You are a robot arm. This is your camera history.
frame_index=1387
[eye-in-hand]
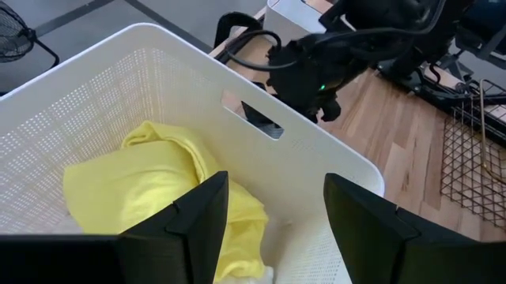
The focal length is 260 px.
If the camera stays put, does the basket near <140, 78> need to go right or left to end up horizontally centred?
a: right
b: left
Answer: a
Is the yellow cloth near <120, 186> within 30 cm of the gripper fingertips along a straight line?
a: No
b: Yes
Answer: b
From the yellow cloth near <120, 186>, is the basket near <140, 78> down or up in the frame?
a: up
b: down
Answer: a
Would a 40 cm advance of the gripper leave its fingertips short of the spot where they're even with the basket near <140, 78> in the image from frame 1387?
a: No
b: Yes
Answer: a
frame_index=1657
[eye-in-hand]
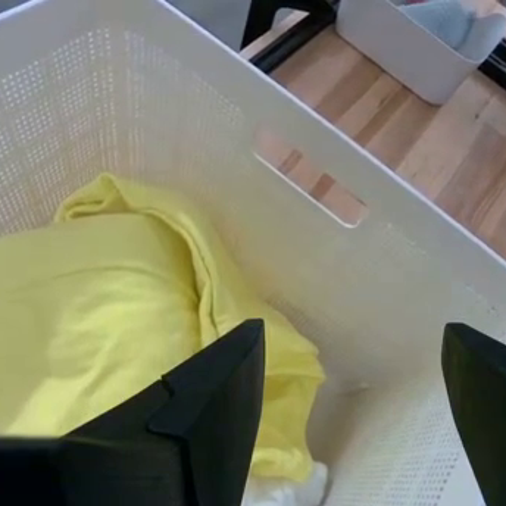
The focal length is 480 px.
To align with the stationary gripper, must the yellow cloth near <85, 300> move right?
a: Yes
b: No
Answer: a
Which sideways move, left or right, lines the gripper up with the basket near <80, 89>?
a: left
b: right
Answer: a
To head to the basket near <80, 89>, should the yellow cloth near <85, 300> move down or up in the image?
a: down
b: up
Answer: b
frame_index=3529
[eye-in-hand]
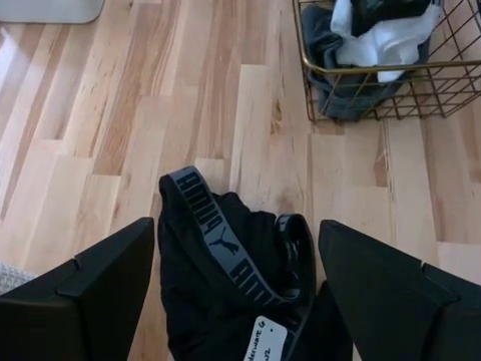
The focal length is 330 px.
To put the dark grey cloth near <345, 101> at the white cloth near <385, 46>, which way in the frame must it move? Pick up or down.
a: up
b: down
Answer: a
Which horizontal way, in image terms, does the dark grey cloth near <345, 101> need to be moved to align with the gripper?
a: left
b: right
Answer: a
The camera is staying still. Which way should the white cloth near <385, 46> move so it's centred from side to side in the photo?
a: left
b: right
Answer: a
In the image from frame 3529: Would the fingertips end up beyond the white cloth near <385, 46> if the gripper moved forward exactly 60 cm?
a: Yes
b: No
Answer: a
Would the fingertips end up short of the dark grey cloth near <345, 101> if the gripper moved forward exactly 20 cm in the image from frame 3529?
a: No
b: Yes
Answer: b
